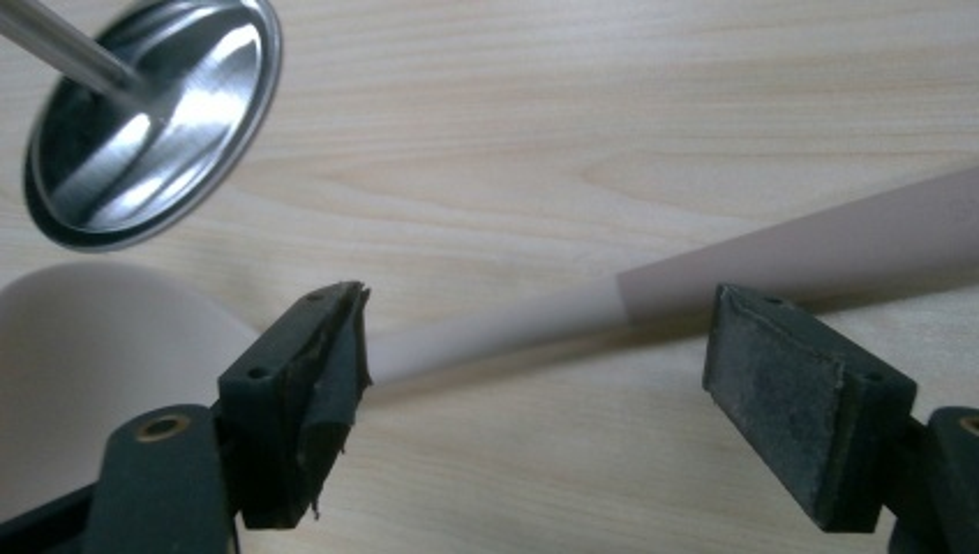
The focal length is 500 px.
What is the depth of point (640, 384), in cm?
14.1
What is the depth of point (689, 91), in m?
0.160
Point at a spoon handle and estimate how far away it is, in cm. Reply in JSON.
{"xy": [31, 26], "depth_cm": 19.9}
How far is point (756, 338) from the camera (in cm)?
8.3
